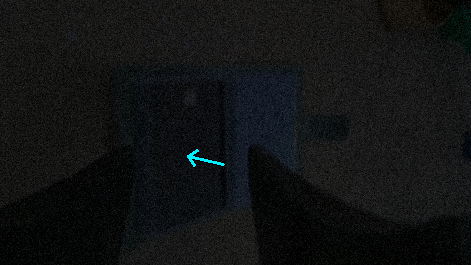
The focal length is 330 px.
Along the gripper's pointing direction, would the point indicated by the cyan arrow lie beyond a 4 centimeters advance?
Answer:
No.
